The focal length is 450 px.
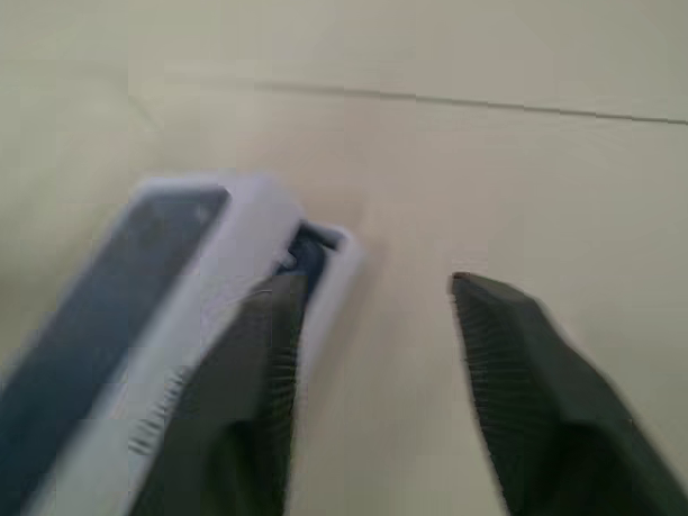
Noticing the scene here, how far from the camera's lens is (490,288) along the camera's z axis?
0.087 m

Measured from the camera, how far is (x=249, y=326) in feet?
0.237

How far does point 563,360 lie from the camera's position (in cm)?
6.7

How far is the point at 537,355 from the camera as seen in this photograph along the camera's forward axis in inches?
2.63

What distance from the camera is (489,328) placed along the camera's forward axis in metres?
0.080

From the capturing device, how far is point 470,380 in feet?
0.299

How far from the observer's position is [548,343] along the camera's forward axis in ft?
0.227
